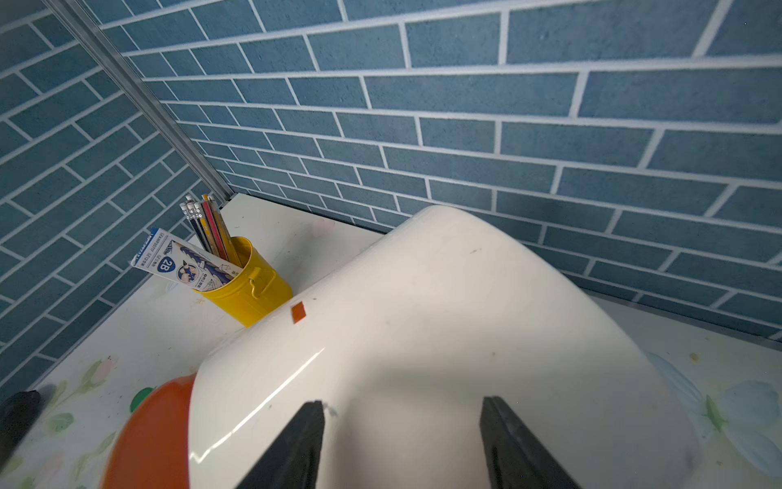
side shift to align with the pencil cup seen at x=256, y=292 = 20.2cm left.
the pencil cup seen at x=256, y=292 observed depth = 39.5cm.
